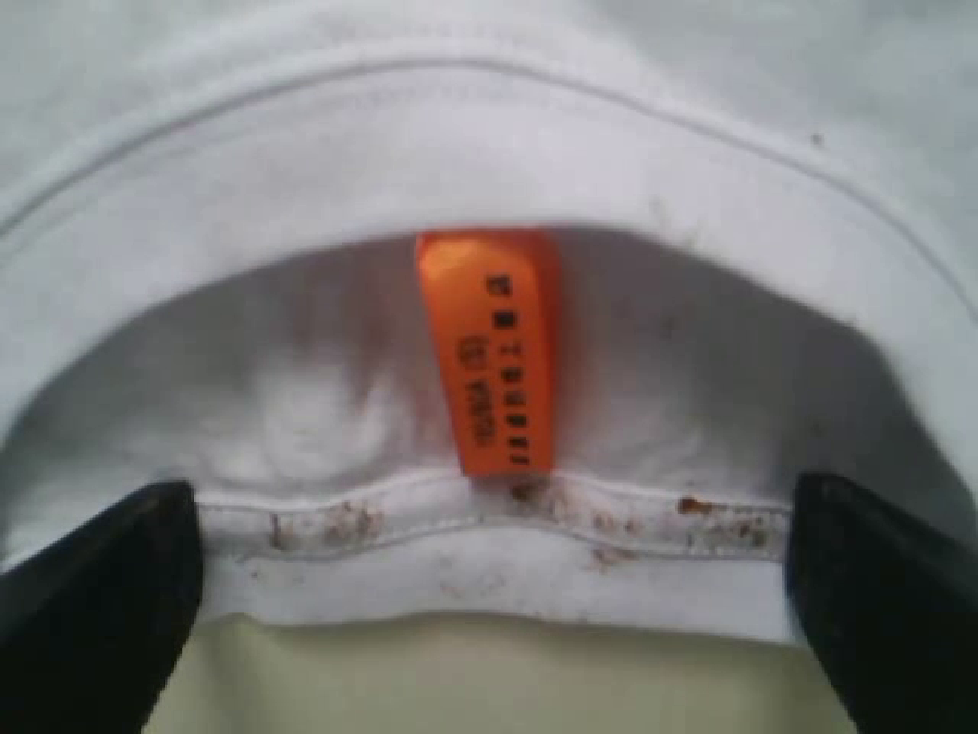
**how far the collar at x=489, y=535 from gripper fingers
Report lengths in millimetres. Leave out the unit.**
5

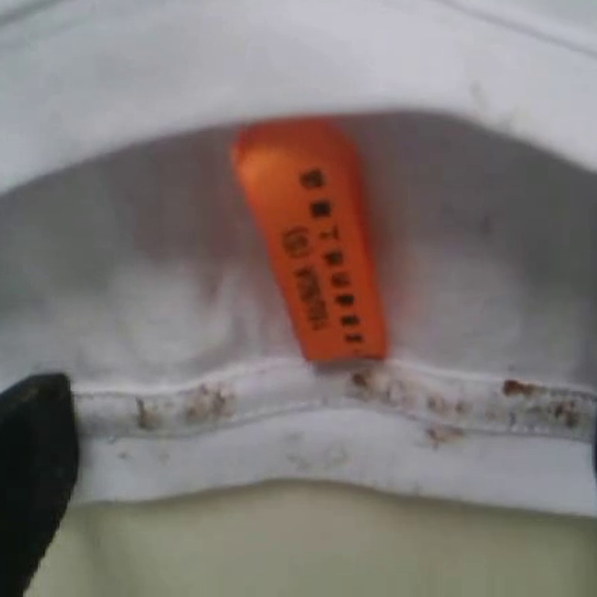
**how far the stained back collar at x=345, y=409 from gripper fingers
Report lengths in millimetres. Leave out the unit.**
3

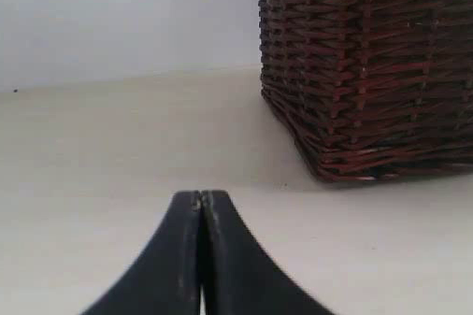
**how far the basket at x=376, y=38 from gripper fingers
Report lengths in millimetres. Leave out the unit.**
289

